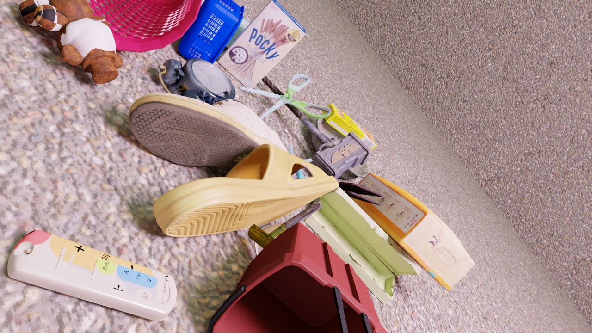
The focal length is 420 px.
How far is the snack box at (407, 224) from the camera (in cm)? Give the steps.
Opposite edges: (364, 177), (464, 276)
Real size across the line of sight ≈ 24.2 cm
Size in pixels = √((464 - 364)² + (276 - 177)²) = 141 px
Distance from the camera = focal length × real size / size in pixels = 420 × 24.2 / 141 = 72.1 cm
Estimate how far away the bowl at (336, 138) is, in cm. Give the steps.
Opposite edges: (315, 121), (367, 174)
Real size across the line of sight ≈ 15.2 cm
Size in pixels = √((367 - 315)² + (174 - 121)²) = 74 px
Distance from the camera = focal length × real size / size in pixels = 420 × 15.2 / 74 = 86.3 cm
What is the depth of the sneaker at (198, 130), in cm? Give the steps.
Opposite edges: (128, 124), (281, 141)
Real size across the line of sight ≈ 19.4 cm
Size in pixels = √((281 - 128)² + (141 - 124)²) = 154 px
Distance from the camera = focal length × real size / size in pixels = 420 × 19.4 / 154 = 52.9 cm
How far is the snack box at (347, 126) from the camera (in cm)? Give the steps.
Opposite edges: (328, 106), (377, 145)
Real size across the line of sight ≈ 13.6 cm
Size in pixels = √((377 - 328)² + (145 - 106)²) = 63 px
Distance from the camera = focal length × real size / size in pixels = 420 × 13.6 / 63 = 90.7 cm
